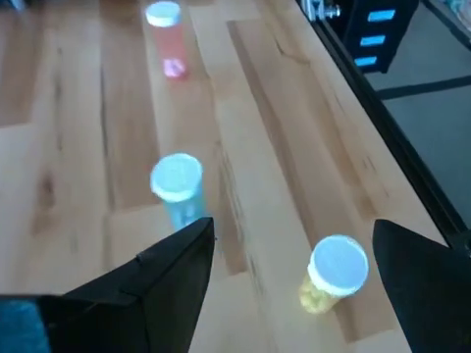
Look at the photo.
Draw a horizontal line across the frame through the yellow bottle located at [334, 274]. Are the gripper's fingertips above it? Yes.
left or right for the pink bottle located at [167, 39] Left.
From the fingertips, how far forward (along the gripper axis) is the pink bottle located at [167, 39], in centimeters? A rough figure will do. 19 cm.
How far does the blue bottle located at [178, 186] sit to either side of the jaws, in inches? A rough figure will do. Left by 2 in.
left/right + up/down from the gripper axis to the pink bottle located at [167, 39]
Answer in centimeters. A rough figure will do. Left by 10 cm / up by 8 cm.
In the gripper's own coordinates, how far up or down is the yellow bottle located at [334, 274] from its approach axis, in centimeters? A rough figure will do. Down by 3 cm.
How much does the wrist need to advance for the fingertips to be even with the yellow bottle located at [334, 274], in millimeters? 24 mm.
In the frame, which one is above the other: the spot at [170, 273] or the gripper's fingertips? The gripper's fingertips.
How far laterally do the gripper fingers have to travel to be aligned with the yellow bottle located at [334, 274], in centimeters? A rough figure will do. Right by 2 cm.
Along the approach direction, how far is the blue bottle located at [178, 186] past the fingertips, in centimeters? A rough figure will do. 6 cm.
